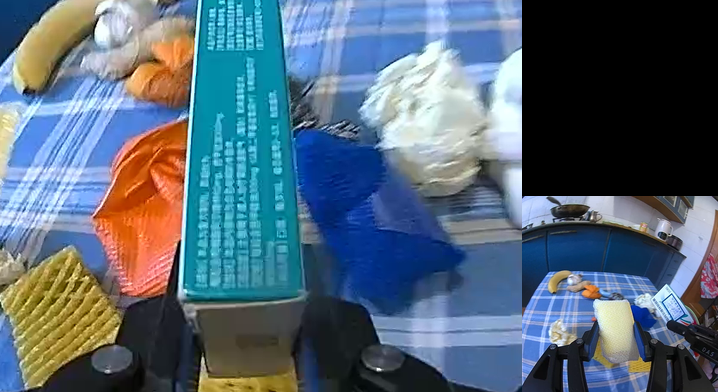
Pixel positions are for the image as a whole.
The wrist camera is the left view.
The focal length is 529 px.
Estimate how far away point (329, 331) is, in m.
0.086
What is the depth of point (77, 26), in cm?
45.5
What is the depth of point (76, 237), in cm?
28.6
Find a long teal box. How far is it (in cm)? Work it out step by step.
Location: (241, 137)
Edges: (186, 170), (293, 170)
Span in pixels = 293 − 186 = 107 px
Real span ≈ 1.8 cm
Distance = focal length × real span / span in pixels = 529 × 1.8 / 107 = 8.9 cm
